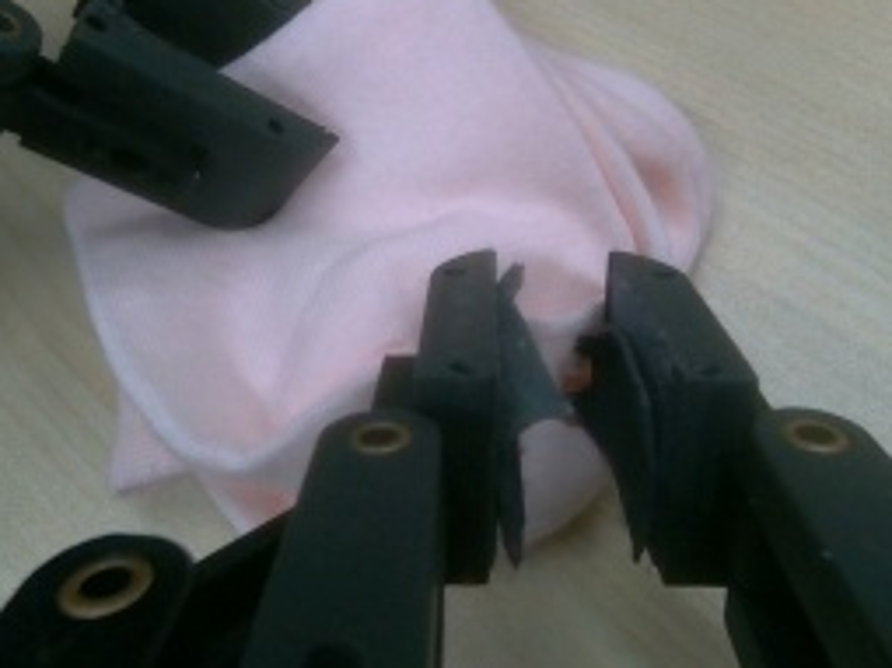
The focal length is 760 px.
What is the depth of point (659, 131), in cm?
12.7
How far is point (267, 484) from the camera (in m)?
0.096
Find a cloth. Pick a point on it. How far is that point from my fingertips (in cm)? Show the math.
Where the fingertips would meet: at (541, 310), depth ~ 11.2 cm
Cloth: at (442, 145), depth ~ 10.8 cm
Ahead = object depth - fingertip depth = 10.8 - 11.2 = -0.4 cm
Right of the fingertips ~ -1.4 cm
Down from the fingertips ~ -2.4 cm
Straight-line distance = sqrt(ahead**2 + right**2 + down**2) = sqrt((-0.4)**2 + (-1.4)**2 + (-2.4)**2) = 2.8 cm
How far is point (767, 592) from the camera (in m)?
0.065
